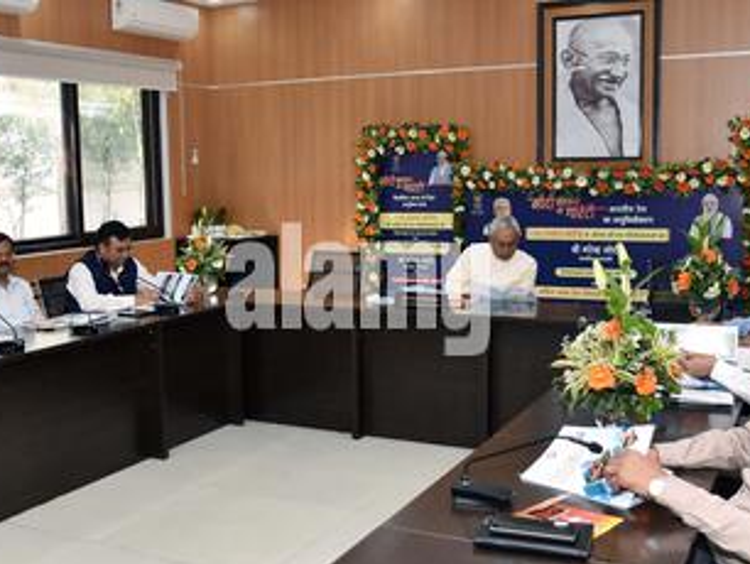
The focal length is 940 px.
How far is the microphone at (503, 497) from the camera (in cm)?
235.5
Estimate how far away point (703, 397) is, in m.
3.342
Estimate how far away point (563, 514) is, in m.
2.248
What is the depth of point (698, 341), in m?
3.490
